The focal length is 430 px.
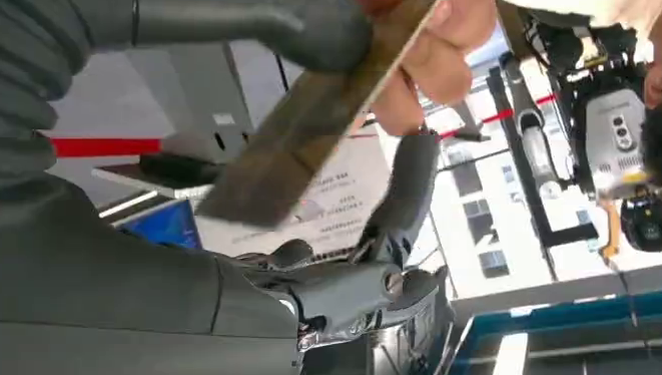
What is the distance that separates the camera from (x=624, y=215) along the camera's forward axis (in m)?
1.75

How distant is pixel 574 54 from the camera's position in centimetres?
172.7

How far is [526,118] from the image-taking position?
1709 millimetres

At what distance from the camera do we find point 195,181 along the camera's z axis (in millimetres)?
993
